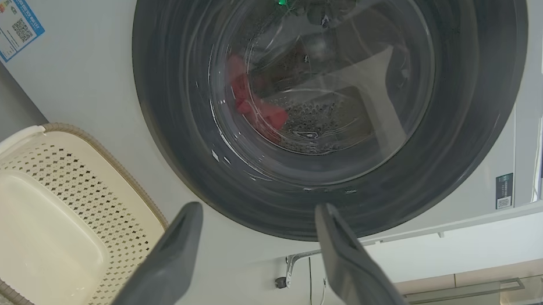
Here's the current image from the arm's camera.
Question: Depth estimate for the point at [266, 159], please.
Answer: 43.9cm.

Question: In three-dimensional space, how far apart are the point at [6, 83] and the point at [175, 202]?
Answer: 30.7cm.

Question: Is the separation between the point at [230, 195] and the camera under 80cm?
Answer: Yes.

